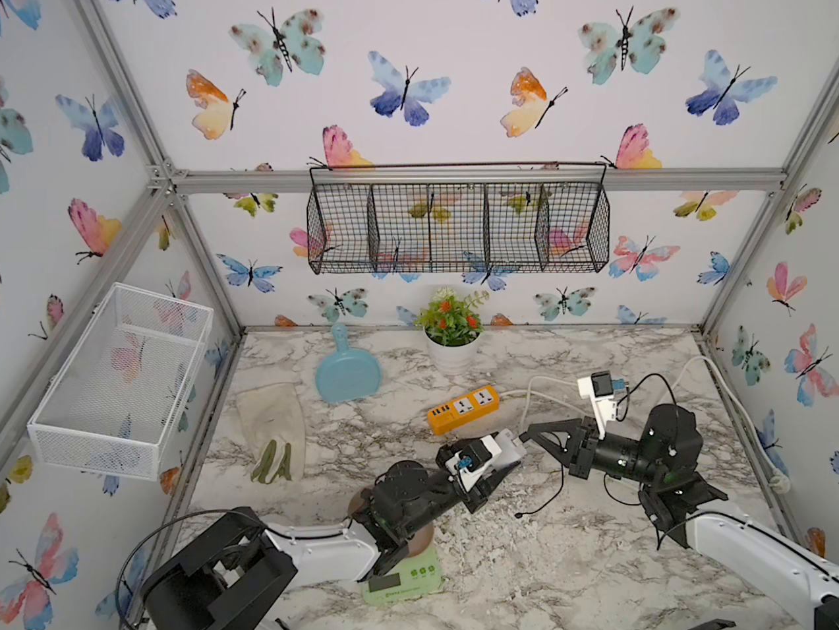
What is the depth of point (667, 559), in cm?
87.8
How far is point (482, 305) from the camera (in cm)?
106.3
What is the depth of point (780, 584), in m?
0.493
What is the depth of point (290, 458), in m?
0.995
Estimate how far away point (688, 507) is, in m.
0.612
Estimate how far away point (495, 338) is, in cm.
122.0
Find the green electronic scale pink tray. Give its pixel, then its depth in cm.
(418, 574), 83.9 cm
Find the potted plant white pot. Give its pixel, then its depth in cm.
(450, 360), 110.3 cm
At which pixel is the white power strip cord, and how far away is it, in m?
(783, 485), 0.976 m
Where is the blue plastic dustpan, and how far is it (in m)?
(345, 374), 1.136 m
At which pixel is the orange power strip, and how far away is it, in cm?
(484, 400), 105.9 cm
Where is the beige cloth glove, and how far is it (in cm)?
(269, 413), 106.4 cm
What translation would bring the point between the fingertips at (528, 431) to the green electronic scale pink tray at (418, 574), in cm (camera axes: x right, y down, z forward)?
-17.1, 25.2, 8.8
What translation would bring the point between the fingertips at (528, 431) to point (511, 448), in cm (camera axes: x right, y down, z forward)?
-2.6, 2.5, 0.0
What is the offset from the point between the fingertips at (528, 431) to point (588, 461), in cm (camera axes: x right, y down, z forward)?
7.1, 3.3, -7.0
